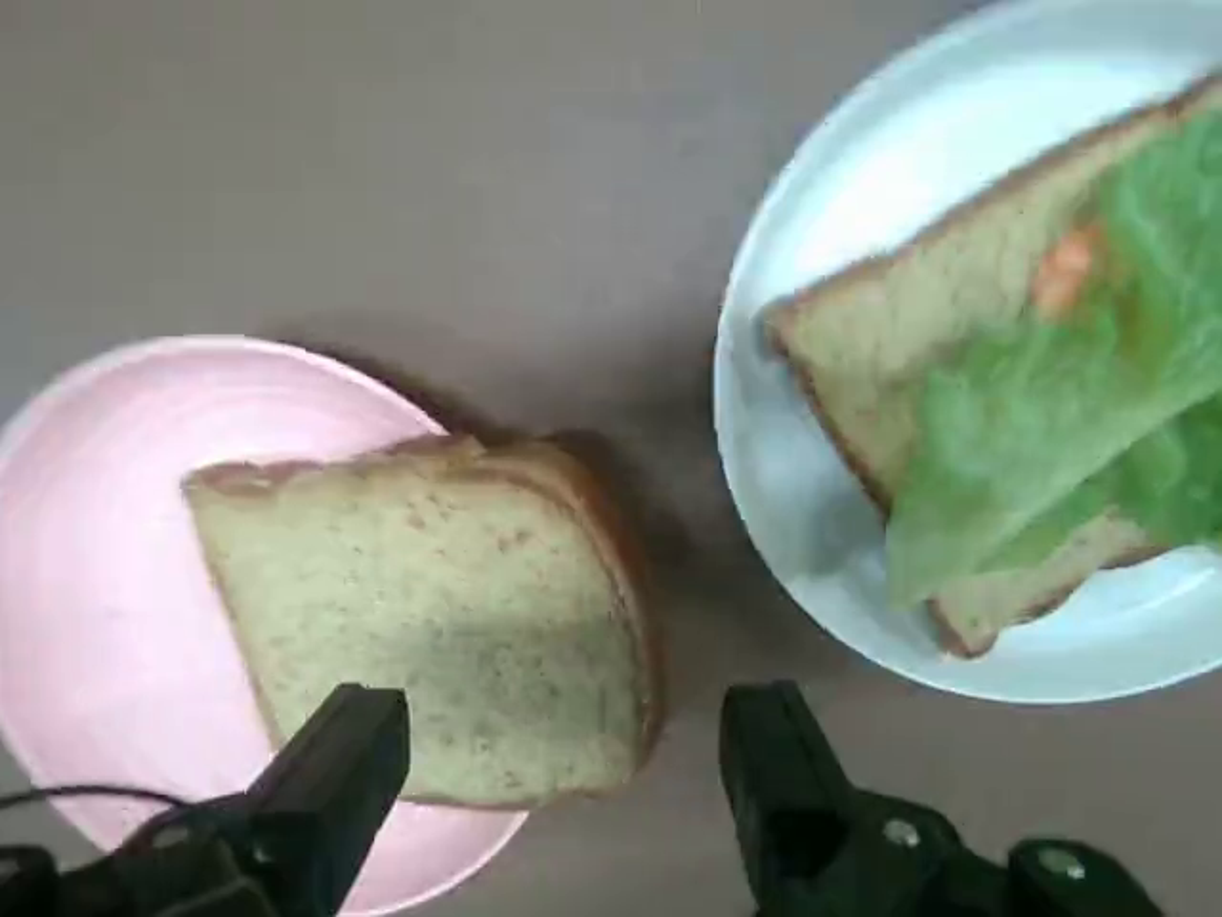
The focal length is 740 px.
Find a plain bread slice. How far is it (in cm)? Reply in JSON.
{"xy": [432, 621], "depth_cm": 20.1}
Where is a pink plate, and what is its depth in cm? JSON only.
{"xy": [94, 553], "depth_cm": 25.0}
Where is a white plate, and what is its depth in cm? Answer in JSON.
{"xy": [802, 476], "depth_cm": 21.4}
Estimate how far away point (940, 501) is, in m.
0.165
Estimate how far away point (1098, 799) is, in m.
0.238
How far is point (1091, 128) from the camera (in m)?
0.187
